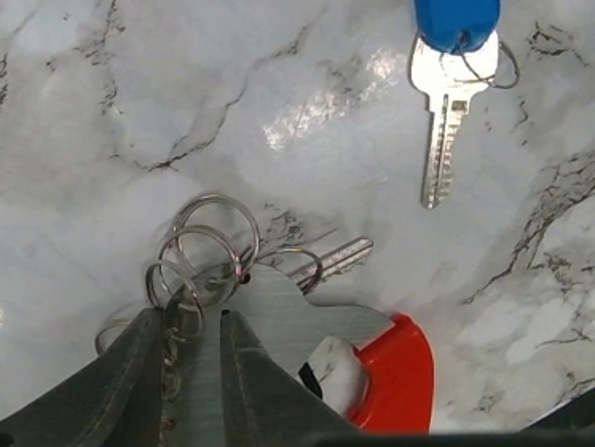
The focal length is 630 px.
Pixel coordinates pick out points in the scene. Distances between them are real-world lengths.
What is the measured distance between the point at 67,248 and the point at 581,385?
0.601 feet

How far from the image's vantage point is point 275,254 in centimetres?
17.9

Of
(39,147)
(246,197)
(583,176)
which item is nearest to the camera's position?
(39,147)

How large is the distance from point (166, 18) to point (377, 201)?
7.7cm

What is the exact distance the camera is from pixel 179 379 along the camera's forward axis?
17.5 centimetres

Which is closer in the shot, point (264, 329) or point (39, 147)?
point (39, 147)

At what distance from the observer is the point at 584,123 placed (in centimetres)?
19.9

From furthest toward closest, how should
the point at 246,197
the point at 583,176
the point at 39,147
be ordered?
1. the point at 583,176
2. the point at 246,197
3. the point at 39,147

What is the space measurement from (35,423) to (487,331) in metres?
0.165

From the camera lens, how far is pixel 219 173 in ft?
0.547

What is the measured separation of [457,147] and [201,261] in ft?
0.263

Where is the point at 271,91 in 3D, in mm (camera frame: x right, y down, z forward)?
(-7, -34, 165)

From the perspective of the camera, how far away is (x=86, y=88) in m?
0.150

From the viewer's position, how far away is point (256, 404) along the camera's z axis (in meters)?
0.088

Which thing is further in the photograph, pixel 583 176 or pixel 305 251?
pixel 583 176

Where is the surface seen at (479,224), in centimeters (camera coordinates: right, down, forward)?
(5.4, 0.0, 19.7)

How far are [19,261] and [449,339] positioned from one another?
0.440 ft

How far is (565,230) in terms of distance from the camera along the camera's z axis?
0.208 m

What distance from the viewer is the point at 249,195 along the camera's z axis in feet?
0.561

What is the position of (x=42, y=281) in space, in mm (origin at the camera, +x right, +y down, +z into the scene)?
(-68, 15, 160)

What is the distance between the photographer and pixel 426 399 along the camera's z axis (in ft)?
0.663

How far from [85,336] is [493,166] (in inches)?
5.05

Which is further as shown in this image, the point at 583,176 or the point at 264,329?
the point at 583,176
